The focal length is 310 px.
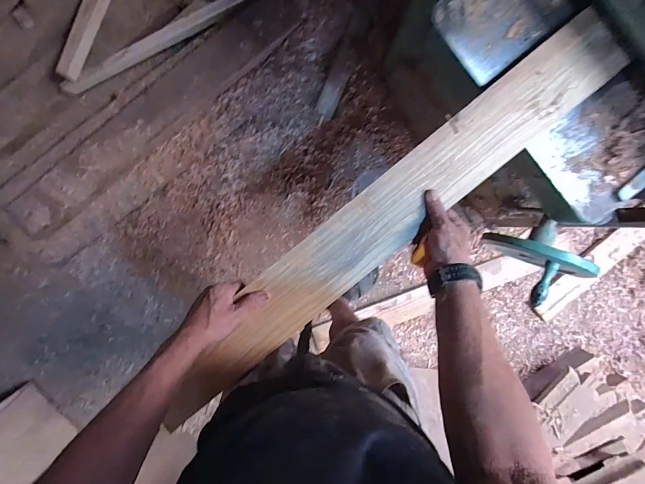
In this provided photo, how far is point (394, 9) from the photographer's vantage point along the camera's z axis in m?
1.02

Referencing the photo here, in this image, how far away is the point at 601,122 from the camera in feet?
1.69

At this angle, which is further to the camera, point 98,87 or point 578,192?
point 98,87

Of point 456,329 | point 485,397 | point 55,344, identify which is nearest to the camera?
point 485,397

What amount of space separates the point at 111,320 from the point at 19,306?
0.32m

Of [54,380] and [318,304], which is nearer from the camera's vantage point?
[318,304]

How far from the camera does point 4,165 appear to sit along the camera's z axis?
1137 mm

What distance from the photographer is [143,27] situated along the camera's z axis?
41.99 inches

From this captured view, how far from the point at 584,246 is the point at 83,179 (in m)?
1.90

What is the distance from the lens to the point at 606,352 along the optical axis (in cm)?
128.1

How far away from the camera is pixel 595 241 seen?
1.27m

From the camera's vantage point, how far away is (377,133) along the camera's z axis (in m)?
1.20

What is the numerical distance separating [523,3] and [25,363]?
1.79 metres

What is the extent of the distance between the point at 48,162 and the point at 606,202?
5.057 feet

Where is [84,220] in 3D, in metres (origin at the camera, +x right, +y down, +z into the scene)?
(-0.861, -0.077, 1.122)

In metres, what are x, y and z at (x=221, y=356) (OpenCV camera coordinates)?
(-0.168, 0.189, 0.519)

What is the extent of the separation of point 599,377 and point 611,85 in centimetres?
118.1

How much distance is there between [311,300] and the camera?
516mm

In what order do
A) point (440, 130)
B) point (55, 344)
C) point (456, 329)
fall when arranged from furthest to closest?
point (55, 344), point (440, 130), point (456, 329)

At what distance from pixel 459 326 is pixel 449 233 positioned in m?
0.14

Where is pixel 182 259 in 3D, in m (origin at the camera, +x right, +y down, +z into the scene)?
(-0.559, 0.068, 1.240)

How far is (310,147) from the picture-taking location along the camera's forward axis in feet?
3.99

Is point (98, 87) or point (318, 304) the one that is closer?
point (318, 304)
